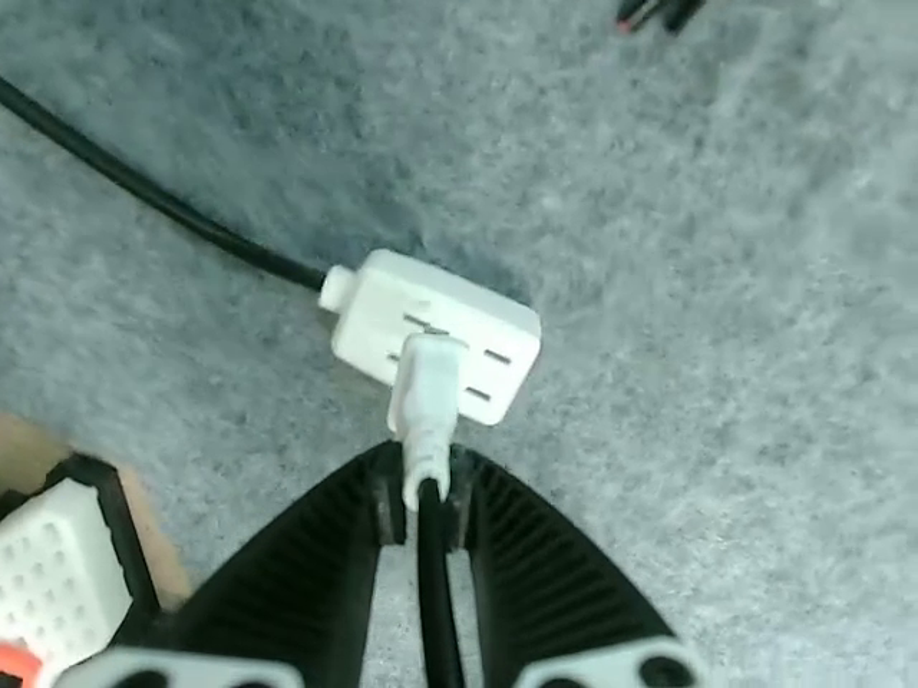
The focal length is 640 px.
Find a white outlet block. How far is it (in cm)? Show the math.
Location: (481, 337)
Opposite edges: (320, 288), (527, 373)
Apparent size = sqrt((527 - 320)^2 + (373 - 288)^2) = 224 px
Real size: about 5.7 cm
Distance = focal length * real size / apparent size = 640 * 5.7 / 224 = 16.3 cm
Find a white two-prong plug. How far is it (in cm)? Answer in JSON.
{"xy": [428, 392], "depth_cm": 13.0}
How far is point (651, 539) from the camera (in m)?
0.21
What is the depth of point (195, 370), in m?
0.18
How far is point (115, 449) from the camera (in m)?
0.20
